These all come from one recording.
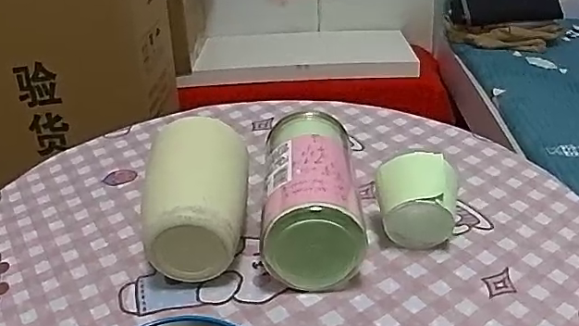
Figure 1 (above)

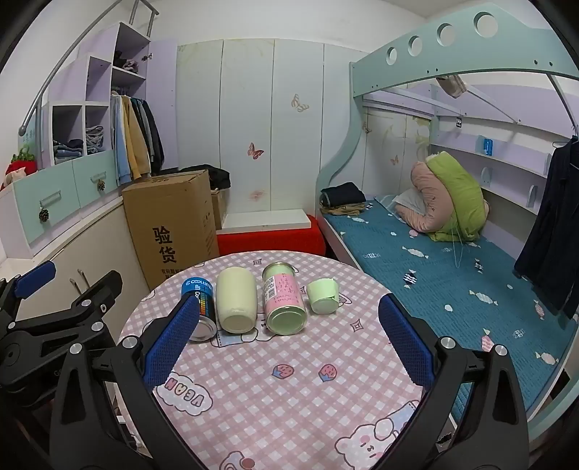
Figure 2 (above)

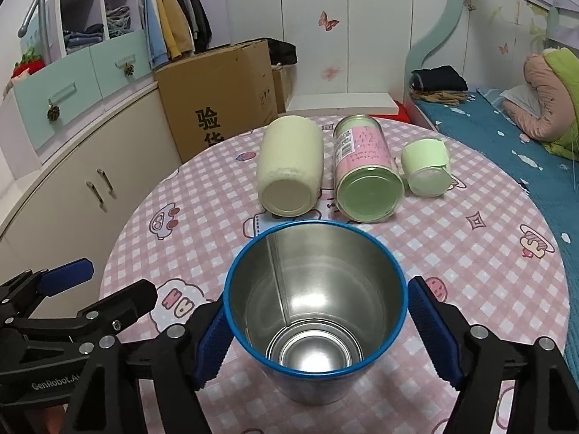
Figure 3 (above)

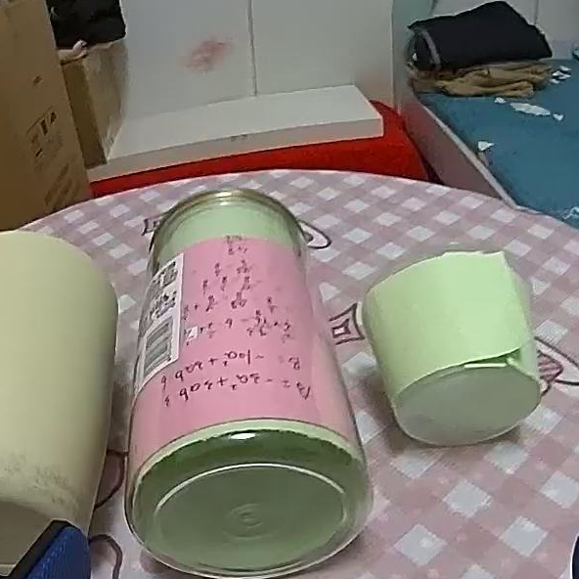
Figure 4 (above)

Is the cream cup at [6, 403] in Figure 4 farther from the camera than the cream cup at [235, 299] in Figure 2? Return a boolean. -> false
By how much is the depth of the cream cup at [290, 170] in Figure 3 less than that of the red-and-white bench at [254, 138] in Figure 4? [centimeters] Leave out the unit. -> 104.4
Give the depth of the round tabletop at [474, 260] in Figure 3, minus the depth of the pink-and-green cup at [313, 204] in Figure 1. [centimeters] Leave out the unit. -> -12.2
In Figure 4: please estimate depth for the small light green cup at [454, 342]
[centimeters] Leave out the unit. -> 18.2
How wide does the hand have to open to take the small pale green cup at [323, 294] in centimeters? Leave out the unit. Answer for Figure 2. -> 5.6
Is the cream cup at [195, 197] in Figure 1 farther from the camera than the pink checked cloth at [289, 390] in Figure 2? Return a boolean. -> true
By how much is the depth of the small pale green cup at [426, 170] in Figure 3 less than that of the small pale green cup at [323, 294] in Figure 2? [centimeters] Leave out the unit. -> 11.4
